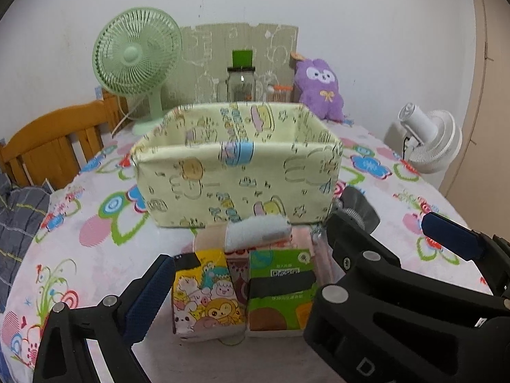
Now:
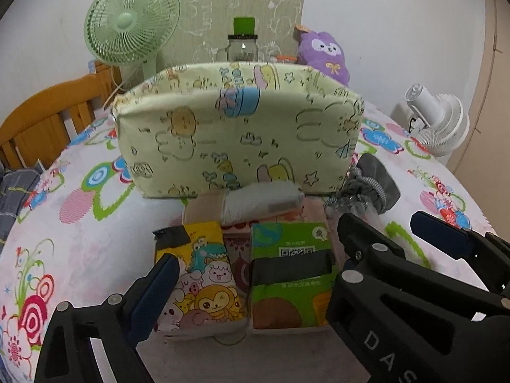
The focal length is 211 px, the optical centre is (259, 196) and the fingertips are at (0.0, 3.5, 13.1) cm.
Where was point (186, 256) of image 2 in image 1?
[198, 276]
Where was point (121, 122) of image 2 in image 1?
[140, 167]
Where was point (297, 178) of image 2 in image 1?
[287, 211]
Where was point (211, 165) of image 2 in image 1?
[216, 202]
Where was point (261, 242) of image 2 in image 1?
[257, 265]
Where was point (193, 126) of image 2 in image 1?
[200, 172]
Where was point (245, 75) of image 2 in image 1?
[243, 115]
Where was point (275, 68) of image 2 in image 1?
[270, 107]
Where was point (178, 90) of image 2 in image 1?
[186, 135]
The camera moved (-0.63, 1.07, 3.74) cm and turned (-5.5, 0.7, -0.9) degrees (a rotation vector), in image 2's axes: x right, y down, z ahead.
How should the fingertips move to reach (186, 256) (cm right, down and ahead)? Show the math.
Match in image 1: (198, 276)
Lens distortion: too large to triangulate
Depth ≈ 12.2 cm
Right of the camera ≈ -4.5 cm
Down from the camera ≈ 3.7 cm
Offset = (right, down, depth) − fingertips = (-4.5, 3.7, 12.2) − (0.0, 3.5, 13.1) = (-4.5, 0.2, -0.9) cm
Between the fingers? maybe
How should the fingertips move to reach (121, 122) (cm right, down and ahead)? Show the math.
Match in image 1: (140, 167)
Lens distortion: too large to triangulate
Depth ≈ 12.3 cm
Right of the camera ≈ -10.1 cm
Down from the camera ≈ -5.4 cm
Offset = (right, down, depth) − fingertips = (-10.1, -5.4, 12.3) − (0.0, 3.5, 13.1) = (-10.1, -8.9, -0.8) cm
Between the fingers? no
